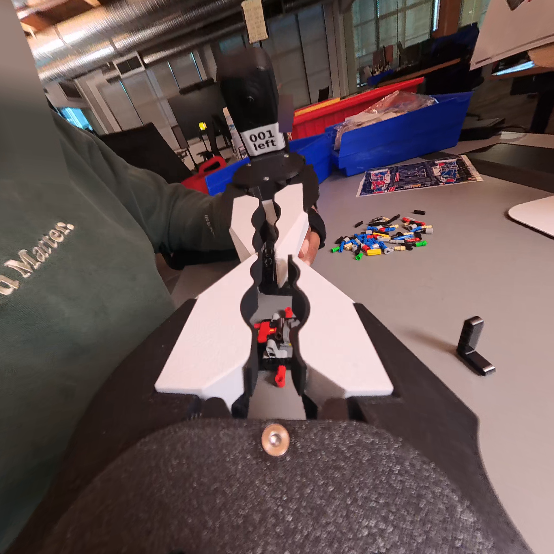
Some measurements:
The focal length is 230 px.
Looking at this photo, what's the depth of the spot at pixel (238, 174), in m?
about 0.234 m
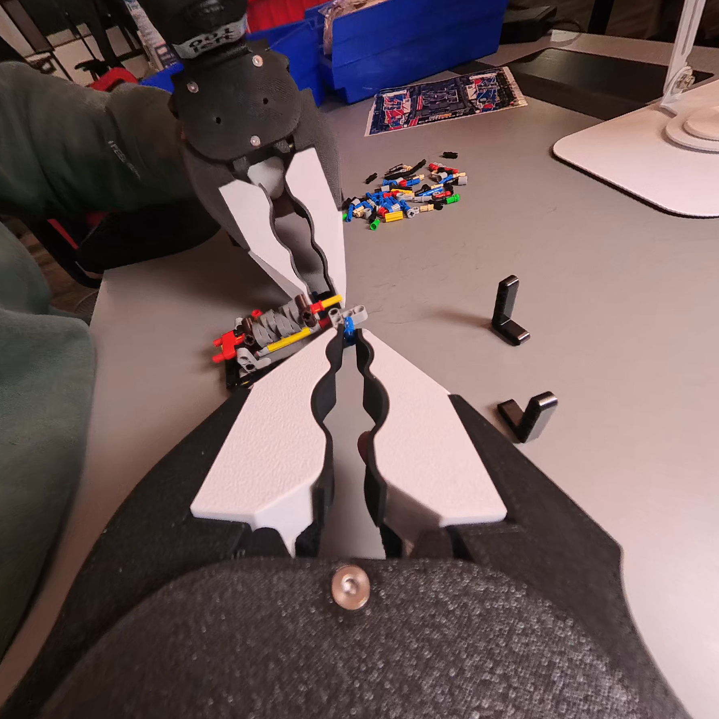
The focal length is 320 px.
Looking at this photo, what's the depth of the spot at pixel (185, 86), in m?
about 0.183 m
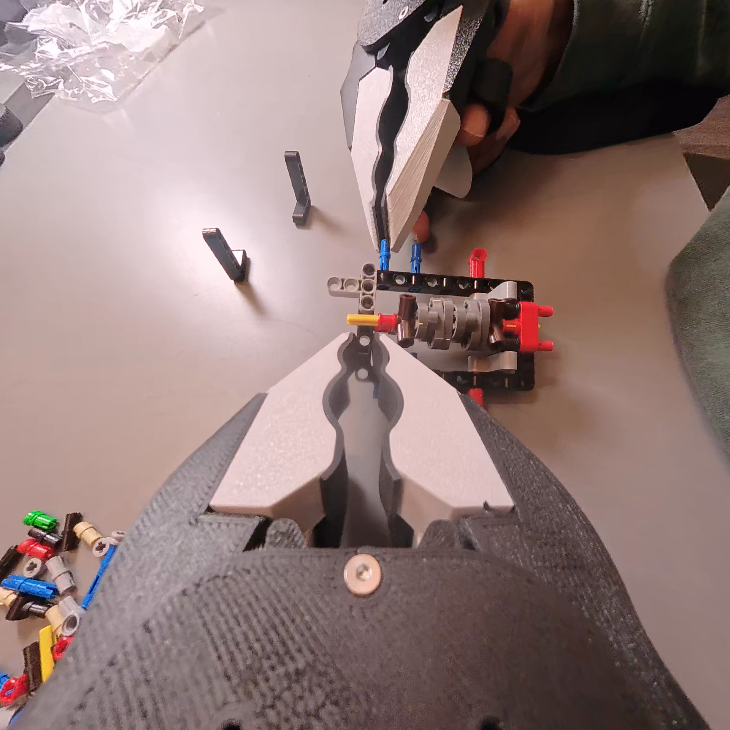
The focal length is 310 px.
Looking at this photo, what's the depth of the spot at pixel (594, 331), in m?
about 0.177 m
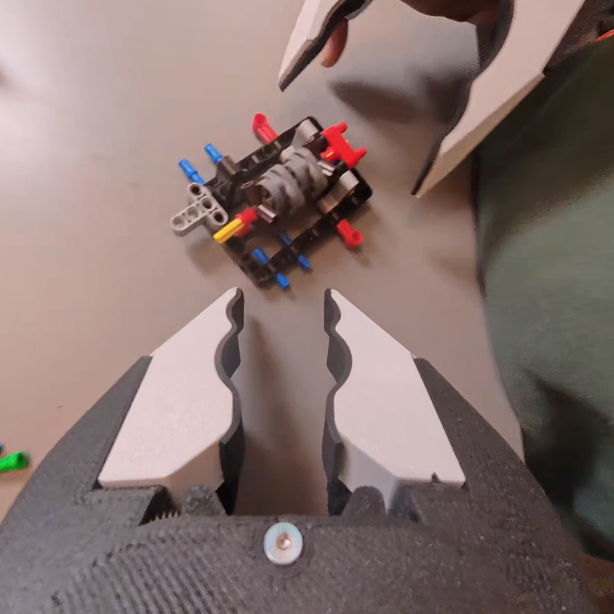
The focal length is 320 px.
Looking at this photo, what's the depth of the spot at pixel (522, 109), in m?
about 0.204 m
